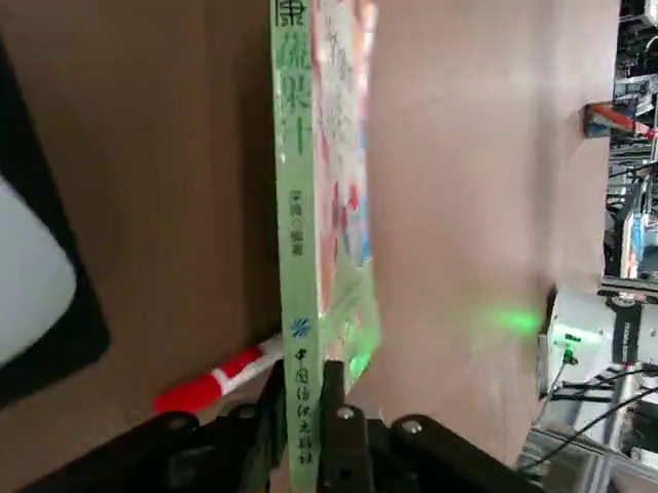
Let me know the depth of the surface at (557,125). [m] A rough figure will do. Number only. 0.74
Let me know the depth of the surface at (59,276). [m] A rough figure will do. Number only. 0.15
Let me know the depth of the surface at (598,470). [m] A rough figure will do. Number only. 1.39
Let me know the depth of the surface at (345,426). [m] A rough figure will do. Number only. 0.10
Let me know the depth of the surface at (108,403). [m] A rough figure will do. Number only. 0.18
Let me know the depth of the surface at (271,393). [m] A rough figure will do. Number only. 0.12
Report the depth value at the surface at (9,210). [m] A rough figure will do. Number only. 0.13
How much distance lies between the surface at (557,125) and the surface at (598,470), point to point? [m] A rough figure will do. Number only. 1.31
